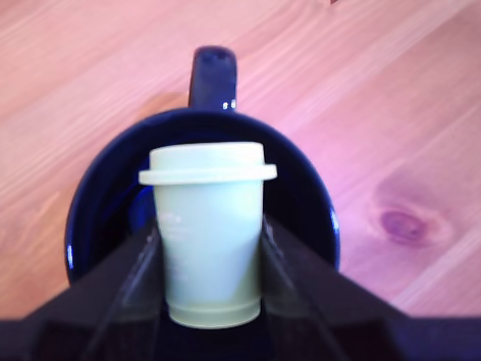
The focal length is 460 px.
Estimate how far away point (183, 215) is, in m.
0.107
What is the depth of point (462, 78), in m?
0.258
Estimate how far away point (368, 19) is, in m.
0.264
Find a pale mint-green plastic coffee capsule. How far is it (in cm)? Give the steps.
Position in the image: (209, 230)
Edge pixels: (206, 143), (216, 328)
Size in pixels = √((216 - 206)² + (328 - 143)²) = 185 px
Physical size ≈ 4.3 cm
Distance from the camera = focal length · physical size / size in pixels = 460 · 4.3 / 185 = 10.7 cm
